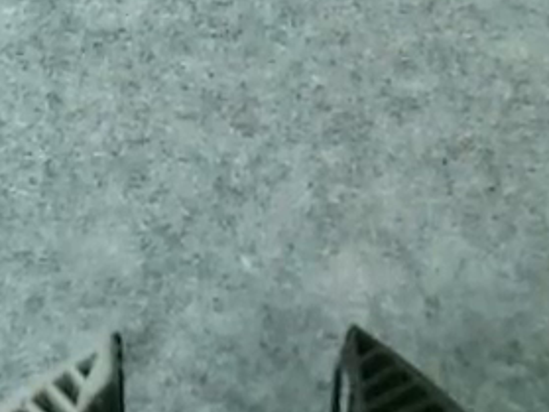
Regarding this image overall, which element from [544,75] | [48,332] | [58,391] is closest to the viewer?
[58,391]

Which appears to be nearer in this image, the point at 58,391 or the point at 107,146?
the point at 58,391

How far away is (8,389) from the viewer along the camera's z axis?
0.583 ft

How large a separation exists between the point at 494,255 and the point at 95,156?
90mm

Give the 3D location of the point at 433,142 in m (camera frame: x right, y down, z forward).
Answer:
(0.036, -0.014, 0.201)

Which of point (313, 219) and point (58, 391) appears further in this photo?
point (313, 219)

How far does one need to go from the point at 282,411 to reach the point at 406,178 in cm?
5.8

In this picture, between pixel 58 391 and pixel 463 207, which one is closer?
pixel 58 391

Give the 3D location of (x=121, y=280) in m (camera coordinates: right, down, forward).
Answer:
(-0.033, 0.016, 0.187)

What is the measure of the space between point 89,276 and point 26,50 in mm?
58

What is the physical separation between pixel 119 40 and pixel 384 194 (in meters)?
0.072

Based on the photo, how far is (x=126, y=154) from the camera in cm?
19.7

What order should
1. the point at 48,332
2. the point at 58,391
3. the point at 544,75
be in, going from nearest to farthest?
1. the point at 58,391
2. the point at 48,332
3. the point at 544,75

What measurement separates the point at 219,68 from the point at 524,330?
8.8 cm

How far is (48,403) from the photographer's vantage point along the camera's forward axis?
0.376 ft

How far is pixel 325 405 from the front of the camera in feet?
0.589

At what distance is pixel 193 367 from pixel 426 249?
0.182 feet

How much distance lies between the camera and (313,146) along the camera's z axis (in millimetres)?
200

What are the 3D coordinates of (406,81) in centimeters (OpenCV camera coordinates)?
(3.0, -2.8, 20.7)

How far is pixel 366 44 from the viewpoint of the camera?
0.689 ft

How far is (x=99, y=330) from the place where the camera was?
0.600 ft

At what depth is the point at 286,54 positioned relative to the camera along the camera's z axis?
0.208 meters

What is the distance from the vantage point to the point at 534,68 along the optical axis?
0.210 metres
